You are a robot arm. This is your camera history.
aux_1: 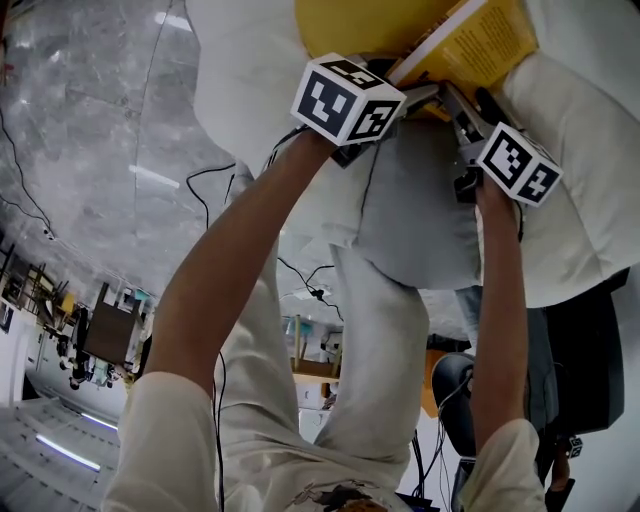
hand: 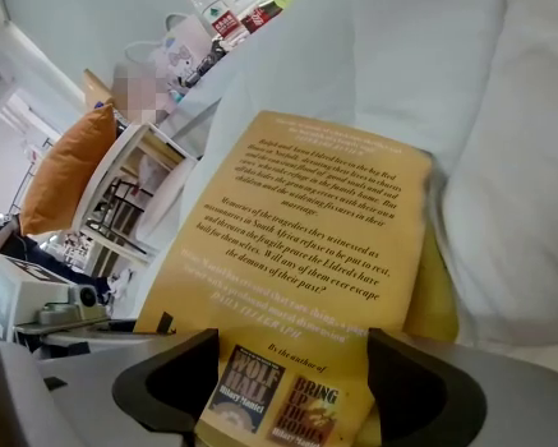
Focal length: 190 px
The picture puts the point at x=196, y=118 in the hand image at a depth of 30 inches.
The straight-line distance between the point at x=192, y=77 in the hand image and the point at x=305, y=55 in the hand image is 22 inches.
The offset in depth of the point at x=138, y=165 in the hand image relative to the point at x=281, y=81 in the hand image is 32 inches.
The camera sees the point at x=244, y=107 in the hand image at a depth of 12 inches.
